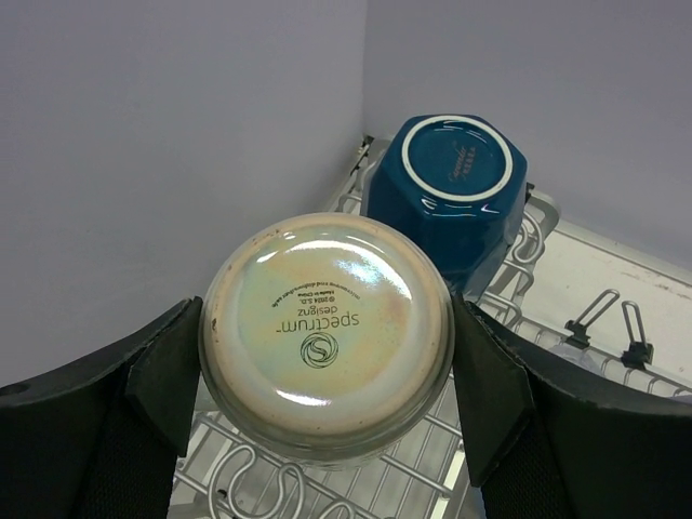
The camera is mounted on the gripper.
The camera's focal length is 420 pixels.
less depth (the point at <2, 200> vs the point at <149, 349>):
The point at <149, 349>.
distance camera to the point at <450, 338>:
13 cm.
est. distance the point at <418, 221> to the point at <2, 200>:
22 cm.
estimated depth of the point at <396, 412>:
12 cm.
lens-to-point at <418, 221> distance:
17 cm.
depth to the point at <440, 90>:
54 cm.
camera depth of the point at <37, 114>:
22 cm.
